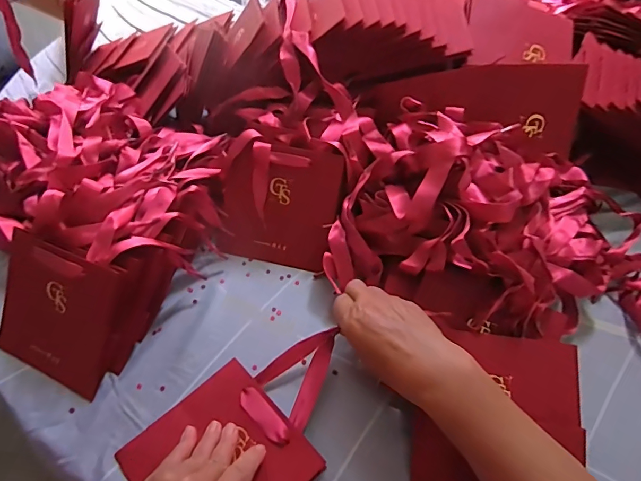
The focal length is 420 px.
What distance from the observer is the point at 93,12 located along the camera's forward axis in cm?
76.7

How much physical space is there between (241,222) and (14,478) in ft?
3.79

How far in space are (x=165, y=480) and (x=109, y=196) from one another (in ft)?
0.96

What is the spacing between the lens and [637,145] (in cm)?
60.2

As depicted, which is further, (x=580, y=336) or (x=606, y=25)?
(x=606, y=25)

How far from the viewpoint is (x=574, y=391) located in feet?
1.23

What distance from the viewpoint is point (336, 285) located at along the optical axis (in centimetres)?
46.2

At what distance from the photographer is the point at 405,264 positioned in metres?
0.43

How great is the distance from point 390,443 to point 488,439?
0.11m

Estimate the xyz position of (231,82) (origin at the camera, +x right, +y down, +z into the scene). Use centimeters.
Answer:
(-12.1, -21.2, 56.5)

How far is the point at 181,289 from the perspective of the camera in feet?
1.60

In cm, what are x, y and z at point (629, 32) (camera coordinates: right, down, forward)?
(42.2, -28.4, 60.7)

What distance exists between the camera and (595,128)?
64.5 cm

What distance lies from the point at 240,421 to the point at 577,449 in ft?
0.96

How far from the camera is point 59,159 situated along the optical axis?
0.49 m

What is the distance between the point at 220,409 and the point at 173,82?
457 mm

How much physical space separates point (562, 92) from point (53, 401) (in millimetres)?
656

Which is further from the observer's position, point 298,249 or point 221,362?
point 298,249

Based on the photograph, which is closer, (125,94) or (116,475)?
(116,475)

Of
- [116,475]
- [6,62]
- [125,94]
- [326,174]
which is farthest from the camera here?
[6,62]

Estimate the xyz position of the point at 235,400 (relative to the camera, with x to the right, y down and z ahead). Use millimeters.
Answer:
(-83, 157, 400)

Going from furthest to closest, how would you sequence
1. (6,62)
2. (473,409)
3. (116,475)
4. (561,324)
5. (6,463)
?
1. (6,463)
2. (6,62)
3. (561,324)
4. (116,475)
5. (473,409)

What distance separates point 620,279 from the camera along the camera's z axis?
1.618 feet
